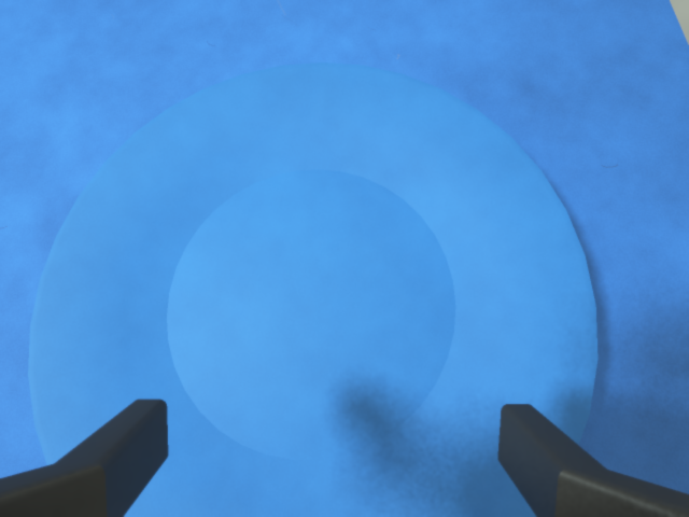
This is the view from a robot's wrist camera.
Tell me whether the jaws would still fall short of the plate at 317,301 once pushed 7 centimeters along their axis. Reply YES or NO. YES
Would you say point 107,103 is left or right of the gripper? left
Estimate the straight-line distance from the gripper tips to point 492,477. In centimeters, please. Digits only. 8.7
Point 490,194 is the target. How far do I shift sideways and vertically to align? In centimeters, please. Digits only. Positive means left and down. -7.6, -7.1
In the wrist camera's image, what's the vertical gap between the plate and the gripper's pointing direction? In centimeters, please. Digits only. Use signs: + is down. -1.8
